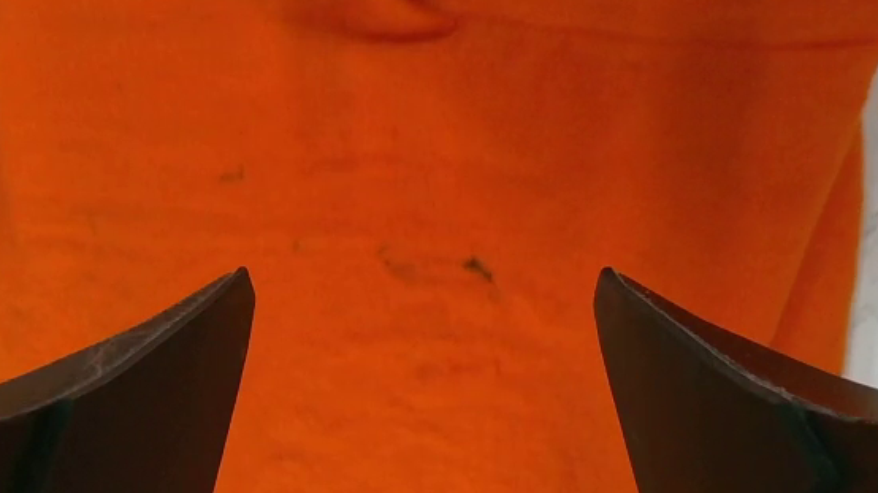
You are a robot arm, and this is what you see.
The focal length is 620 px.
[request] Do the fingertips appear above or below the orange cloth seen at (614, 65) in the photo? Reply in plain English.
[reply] The fingertips appear below the orange cloth seen at (614, 65) in the photo.
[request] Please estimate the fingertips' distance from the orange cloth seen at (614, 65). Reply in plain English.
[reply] The orange cloth lies roughly 10.6 centimeters from the fingertips.
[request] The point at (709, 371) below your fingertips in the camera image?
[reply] Yes.
